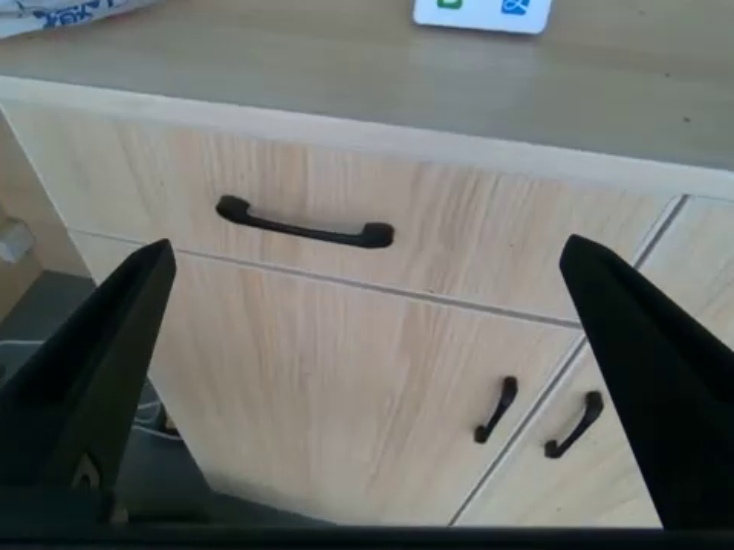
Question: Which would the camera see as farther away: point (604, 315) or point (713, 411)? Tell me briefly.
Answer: It would be point (604, 315).

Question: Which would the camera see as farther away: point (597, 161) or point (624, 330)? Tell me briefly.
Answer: It would be point (597, 161).

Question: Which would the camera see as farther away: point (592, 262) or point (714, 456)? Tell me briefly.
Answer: It would be point (592, 262).

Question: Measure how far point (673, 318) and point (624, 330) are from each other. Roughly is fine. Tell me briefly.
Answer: That's roughly 1 cm.

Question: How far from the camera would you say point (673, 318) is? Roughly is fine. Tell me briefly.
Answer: 9 cm or so.

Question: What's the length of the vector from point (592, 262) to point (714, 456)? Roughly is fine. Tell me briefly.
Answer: Looks like 5 cm.

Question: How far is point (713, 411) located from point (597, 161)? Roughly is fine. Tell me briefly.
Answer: It comes to 16 cm.

